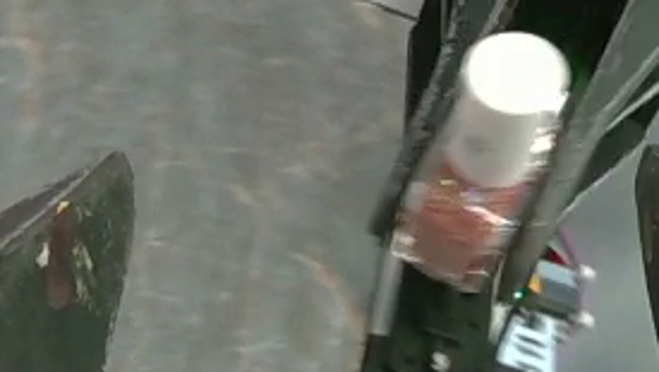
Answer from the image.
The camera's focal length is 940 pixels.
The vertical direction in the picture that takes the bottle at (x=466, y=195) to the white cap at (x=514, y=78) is up.
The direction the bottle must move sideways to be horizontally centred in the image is left.
